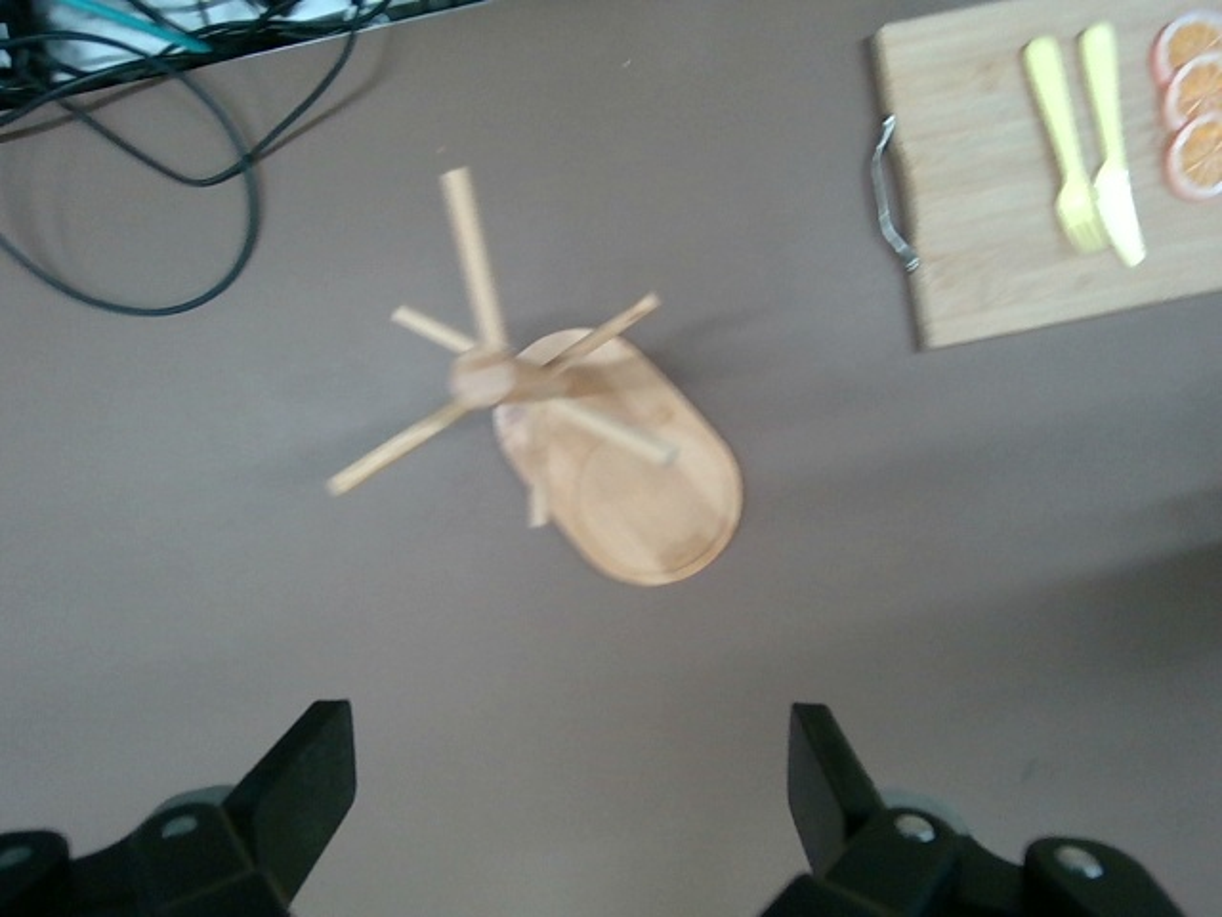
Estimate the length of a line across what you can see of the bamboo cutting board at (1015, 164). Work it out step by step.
Actual size ≈ 19.6 cm
Opposite edges: (902, 186), (1167, 137)
Apparent size = √((1167 − 902)² + (186 − 137)²) = 269 px
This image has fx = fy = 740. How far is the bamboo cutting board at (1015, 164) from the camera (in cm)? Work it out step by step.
Depth = focal length × actual size / apparent size = 740 × 19.6 / 269 = 53.9 cm
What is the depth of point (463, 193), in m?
0.302
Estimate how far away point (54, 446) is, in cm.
58.8
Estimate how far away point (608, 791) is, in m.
0.613
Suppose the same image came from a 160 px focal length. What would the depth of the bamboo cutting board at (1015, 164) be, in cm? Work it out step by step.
Depth = focal length × actual size / apparent size = 160 × 19.6 / 269 = 11.7 cm
